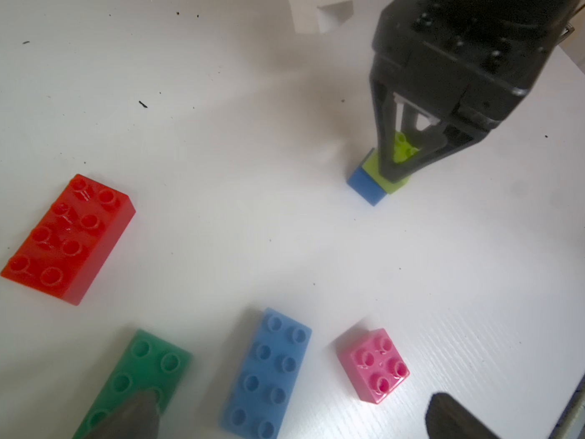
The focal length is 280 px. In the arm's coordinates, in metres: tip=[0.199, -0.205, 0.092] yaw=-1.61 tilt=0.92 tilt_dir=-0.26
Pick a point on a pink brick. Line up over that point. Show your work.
Pink brick: pixel (374, 365)
Going straight down, the gripper lands at: (259, 397)
Gap right in the image ≈ 0.070 m
Gap up in the image ≈ 0.016 m
Image right, in the arm's axes = (cos(yaw), sin(yaw)) = (cos(-1.61), sin(-1.61)) = (-0.039, -0.999)
Image up, in the arm's axes = (-sin(yaw), cos(yaw)) = (0.999, -0.039)
Move = gap right × image right + gap up × image up = 0.070 × (-0.039, -0.999) + 0.016 × (0.999, -0.039) = (0.013, -0.071) m
Goal = tip + move = (0.199, -0.205) + (0.013, -0.071) = (0.212, -0.276) m
Distance to move = √(0.013² + (-0.071)²) = 0.072 m
Lined up before the move (within 0.02 m)? 0.072 ≥ 0.02, so no
